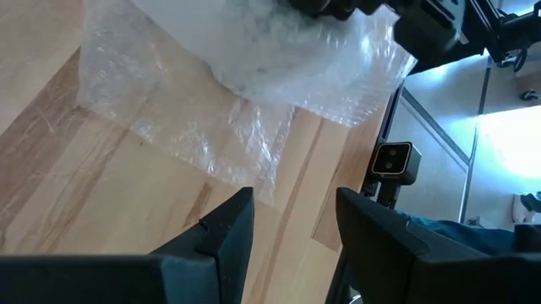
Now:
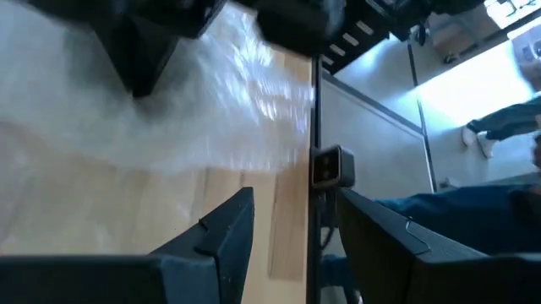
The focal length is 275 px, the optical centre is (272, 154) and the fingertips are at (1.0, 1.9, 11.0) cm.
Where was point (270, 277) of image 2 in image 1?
[312, 238]
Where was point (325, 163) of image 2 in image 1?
[390, 154]
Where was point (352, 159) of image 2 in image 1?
[419, 158]
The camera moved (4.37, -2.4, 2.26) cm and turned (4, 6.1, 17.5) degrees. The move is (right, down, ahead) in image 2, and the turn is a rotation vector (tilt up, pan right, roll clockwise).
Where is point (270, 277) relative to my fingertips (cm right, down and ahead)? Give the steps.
Same point in image 1: (312, 238)
Lens distortion: small
Corrected for the turn = (312, 238) rotated by (-4, -6.1, -17.5) degrees = (310, 246)
Disparity in x = 310 − 270 = 40 px
Pixels from centre = 310 − 272 = 38 px
Depth = (focal length × move right − pixels from centre × move ahead) ÷ disparity = (275 × 4.37 − 38 × 2.26) ÷ 40 = (1201.75 − 85.88) ÷ 40 = 1115.87 ÷ 40 = 27.9 cm
Right of the camera = (x − centre x) × depth ÷ focal length = (270 − 272) × 27.9 ÷ 275 = -0.2 cm
Down from the camera = (y − centre y) × depth ÷ focal length = (277 − 154) × 27.9 ÷ 275 = 12.5 cm
Offset = (right, down, depth) − fingertips = (-0.2, 12.5, 27.9) − (1.0, 1.9, 11.0) = (-1.2, 10.6, 16.9) cm
Between the fingers? no
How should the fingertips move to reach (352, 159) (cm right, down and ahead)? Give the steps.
Same point in image 1: (419, 158)
Lens distortion: small
Corrected for the turn = (419, 158) rotated by (-4, -6.1, -17.5) degrees = (381, 138)
Disparity in x = 381 − 352 = 29 px
Pixels from centre = 381 − 272 = 109 px
Depth = (focal length × move right − pixels from centre × move ahead) ÷ disparity = (275 × 4.37 − 109 × 2.26) ÷ 29 = (1201.75 − 246.34) ÷ 29 = 955.41 ÷ 29 = 32.9 cm
Right of the camera = (x − centre x) × depth ÷ focal length = (352 − 272) × 32.9 ÷ 275 = 9.6 cm
Down from the camera = (y − centre y) × depth ÷ focal length = (159 − 154) × 32.9 ÷ 275 = 0.6 cm
Offset = (right, down, depth) − fingertips = (9.6, 0.6, 32.9) − (1.0, 1.9, 11.0) = (8.6, -1.3, 21.9) cm
Between the fingers? no
